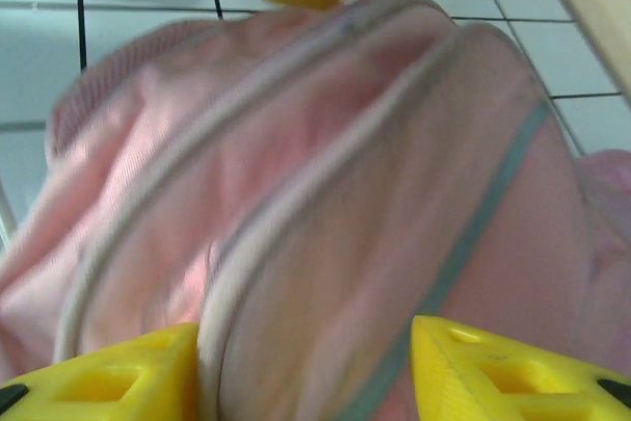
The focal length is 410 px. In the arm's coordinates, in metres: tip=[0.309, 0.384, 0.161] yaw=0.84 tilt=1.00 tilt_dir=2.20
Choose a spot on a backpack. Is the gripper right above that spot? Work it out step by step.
Backpack: pixel (190, 172)
Going straight down, the gripper lands at: (225, 382)
Offset right in the image: about -0.030 m
Offset up in the image: about 0.041 m
Image right, in the arm's axes = (cos(yaw), sin(yaw)) = (cos(0.84), sin(0.84)) = (0.667, 0.745)
Image up, in the arm's axes = (-sin(yaw), cos(yaw)) = (-0.745, 0.667)
Move = offset right * image right + offset up * image up = -0.030 * (0.667, 0.745) + 0.041 * (-0.745, 0.667) = (-0.051, 0.005) m
Goal = tip + move = (0.309, 0.384) + (-0.051, 0.005) = (0.258, 0.389) m
Length of the move = sqrt((-0.051)^2 + 0.005^2) = 0.051 m
Lined up (within 0.02 m)? 0.051 >= 0.02, so no
